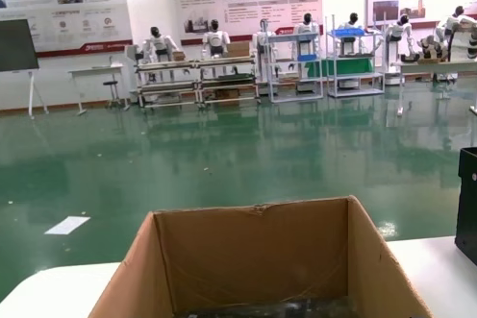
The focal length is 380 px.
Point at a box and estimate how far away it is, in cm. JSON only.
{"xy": [192, 259], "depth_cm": 46.4}
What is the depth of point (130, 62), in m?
6.687
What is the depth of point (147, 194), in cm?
324.1
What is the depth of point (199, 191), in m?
3.202
